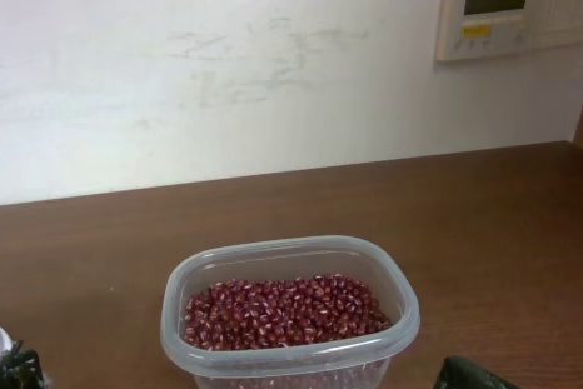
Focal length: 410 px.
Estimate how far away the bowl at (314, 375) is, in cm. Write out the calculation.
Actual size: about 15.3 cm
Opposite edges: (162, 338), (418, 311)
Size in the image = sqrt((418 - 162)^2 + (338 - 311)^2) = 257 px
Distance from the camera = focal length * actual size / size in the image = 410 * 15.3 / 257 = 24.4 cm
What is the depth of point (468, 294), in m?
0.355
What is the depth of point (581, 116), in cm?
61.4
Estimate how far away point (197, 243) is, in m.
0.473
